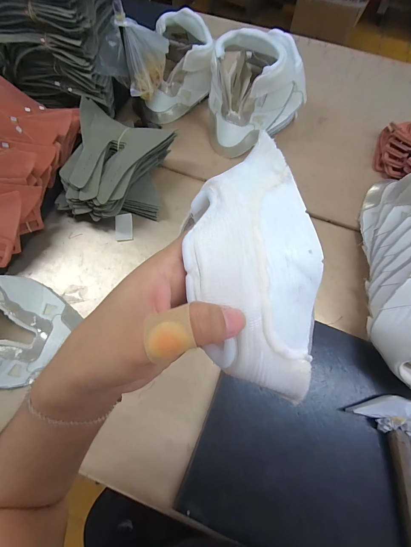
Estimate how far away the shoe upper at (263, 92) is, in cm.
52.7
